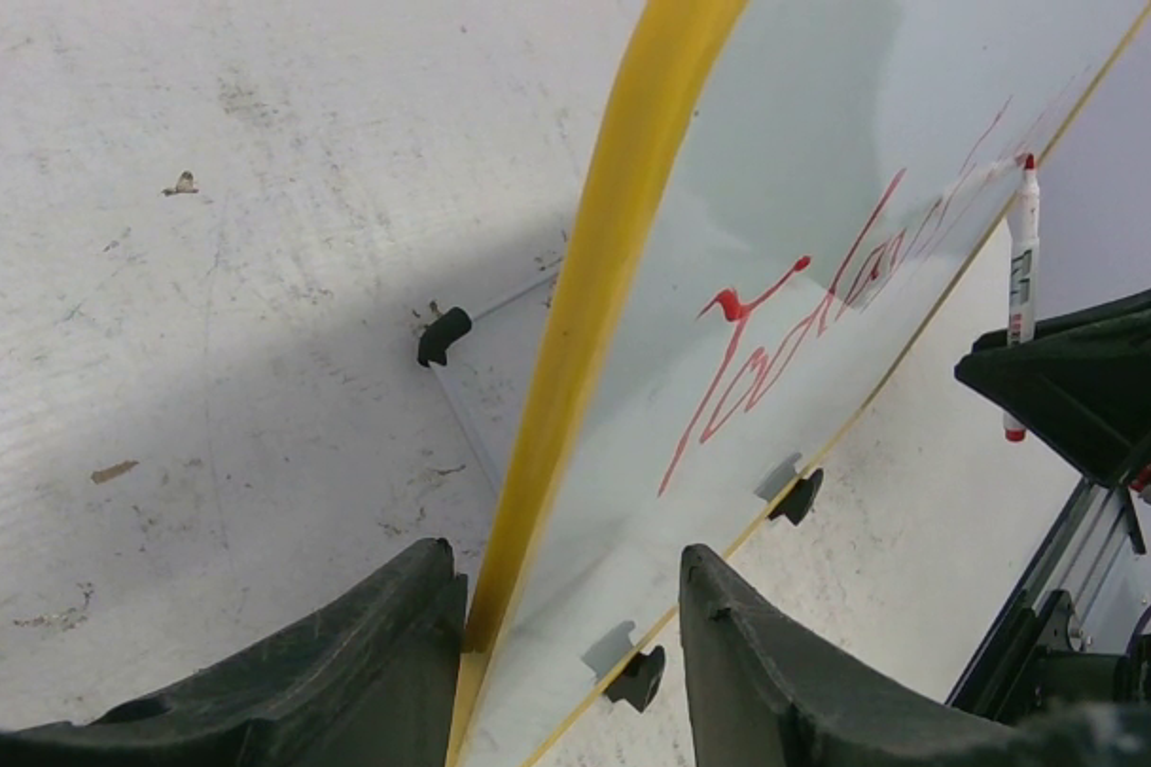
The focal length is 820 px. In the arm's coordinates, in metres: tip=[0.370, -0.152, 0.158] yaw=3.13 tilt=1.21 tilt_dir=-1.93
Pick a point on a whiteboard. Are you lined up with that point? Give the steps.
Whiteboard: pixel (830, 150)
Going straight down, the gripper lands at: (565, 557)
Gap right in the picture ≈ 0.001 m
Gap up in the picture ≈ 0.056 m
Picture right, in the arm's axes = (cos(yaw), sin(yaw)) = (cos(3.13), sin(3.13)) = (-1.000, 0.012)
Picture up, in the arm's axes = (-sin(yaw), cos(yaw)) = (-0.012, -1.000)
Move = gap right × picture right + gap up × picture up = 0.001 × (-1.000, 0.012) + 0.056 × (-0.012, -1.000) = (-0.002, -0.056) m
Target = tip + move = (0.370, -0.152) + (-0.002, -0.056) = (0.368, -0.208) m
Distance to move = √((-0.002)² + (-0.056)²) = 0.056 m
Lined up (within 0.02 m)? 0.056 ≥ 0.02, so no
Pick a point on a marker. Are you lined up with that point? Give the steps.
Marker: pixel (1025, 209)
Going straight down, the gripper lands at: (565, 557)
Gap right in the picture ≈ 0.222 m
Gap up in the picture ≈ 0.147 m
Picture right, in the arm's axes = (cos(yaw), sin(yaw)) = (cos(3.13), sin(3.13)) = (-1.000, 0.012)
Picture up, in the arm's axes = (-sin(yaw), cos(yaw)) = (-0.012, -1.000)
Move = gap right × picture right + gap up × picture up = 0.222 × (-1.000, 0.012) + 0.147 × (-0.012, -1.000) = (-0.224, -0.144) m
Target = tip + move = (0.370, -0.152) + (-0.224, -0.144) = (0.146, -0.296) m
Distance to move = √((-0.224)² + (-0.144)²) = 0.266 m
Lined up (within 0.02 m)? 0.266 ≥ 0.02, so no
